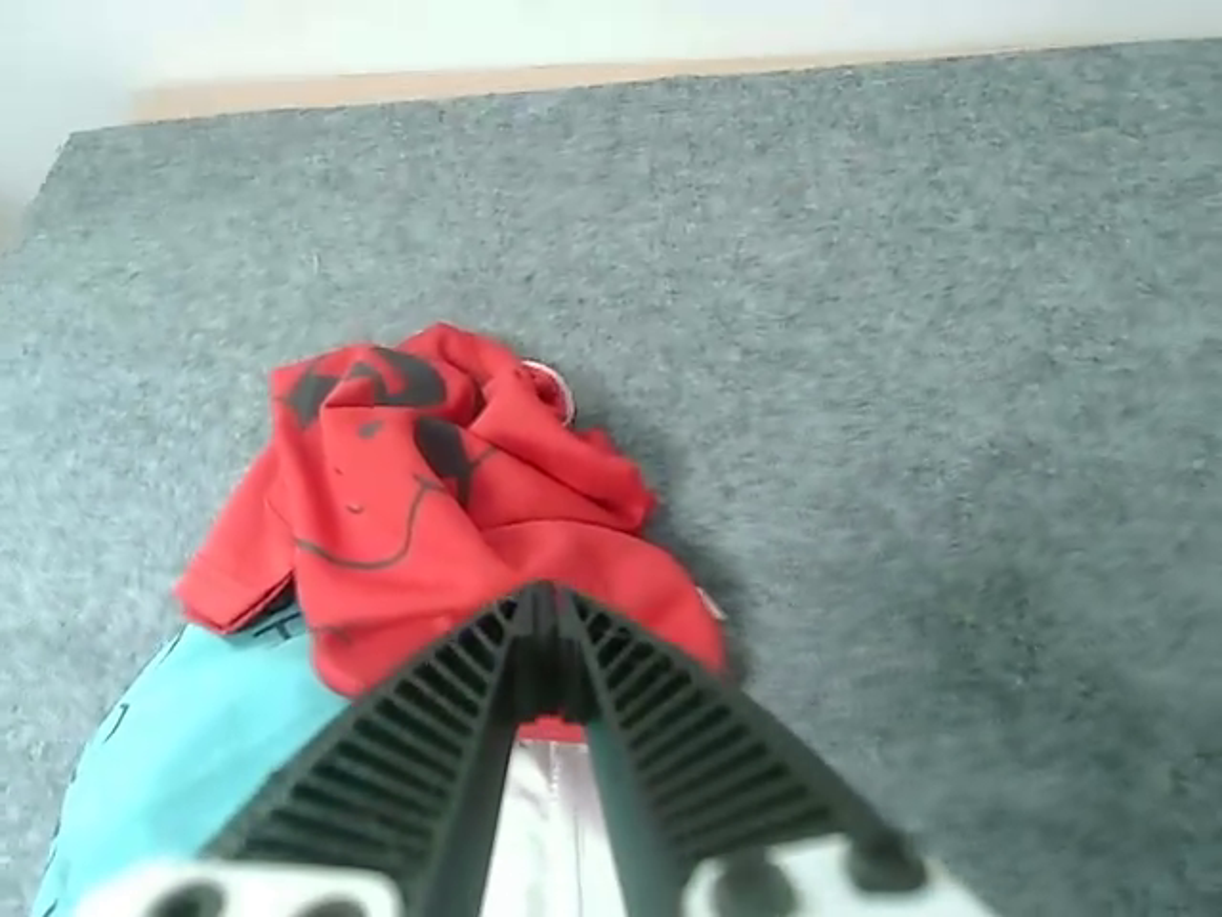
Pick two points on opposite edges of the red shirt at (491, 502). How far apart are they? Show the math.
True size ≈ 17.2 cm
Opposite edges: (215, 523), (647, 491)
Size in the image = √((647 − 215)² + (523 − 491)²) = 433 px
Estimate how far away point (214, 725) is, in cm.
27.0
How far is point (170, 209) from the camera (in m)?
0.475
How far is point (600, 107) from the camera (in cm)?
44.8
